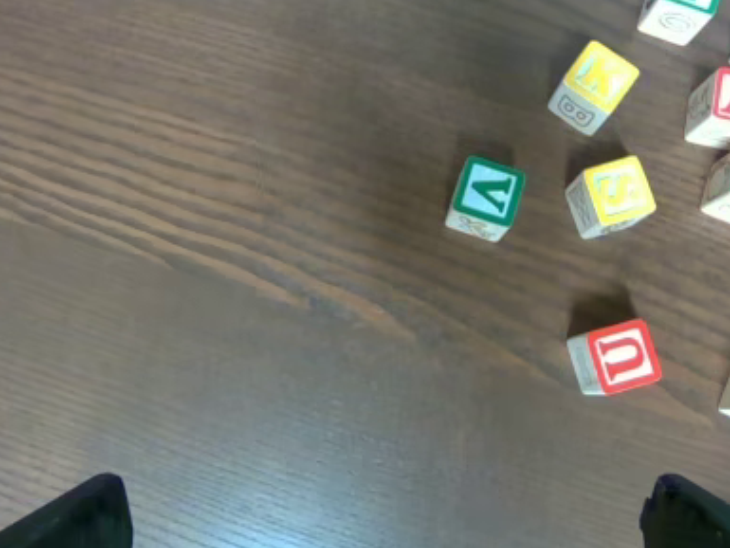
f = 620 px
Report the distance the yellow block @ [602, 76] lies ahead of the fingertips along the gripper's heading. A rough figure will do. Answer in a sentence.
For the fingertips to be even with the yellow block @ [602, 76], the arm must advance 26 cm.

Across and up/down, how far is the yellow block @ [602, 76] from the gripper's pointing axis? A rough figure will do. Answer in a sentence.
To line the gripper up with the yellow block @ [602, 76] in its own frame, it should move 11 cm right and 3 cm up.

